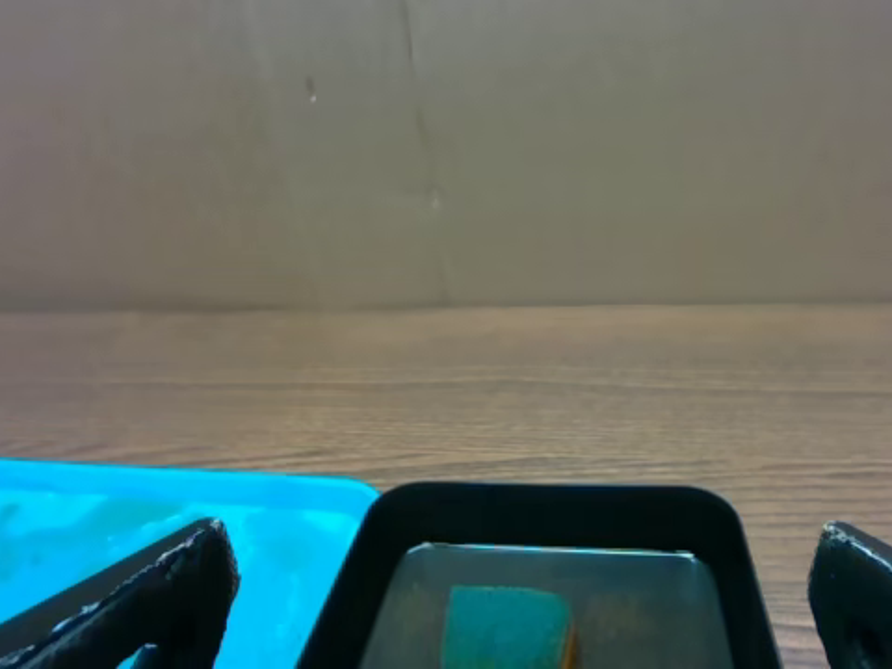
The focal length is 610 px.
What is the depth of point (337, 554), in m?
0.339
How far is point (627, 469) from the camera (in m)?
0.393
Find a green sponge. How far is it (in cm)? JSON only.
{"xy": [510, 623], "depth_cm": 25.7}
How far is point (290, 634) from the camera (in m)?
0.293
